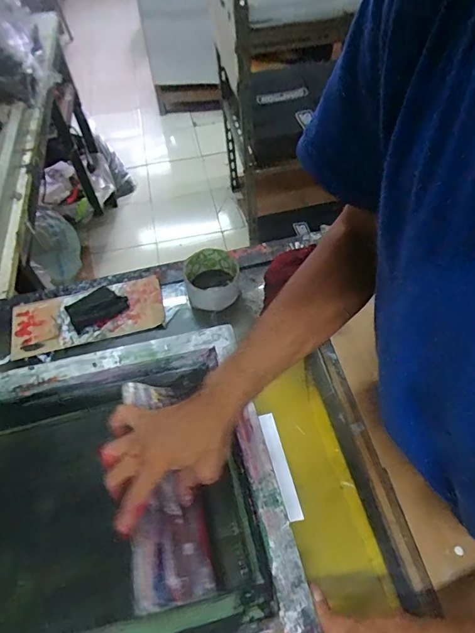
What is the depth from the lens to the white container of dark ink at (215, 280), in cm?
60.8
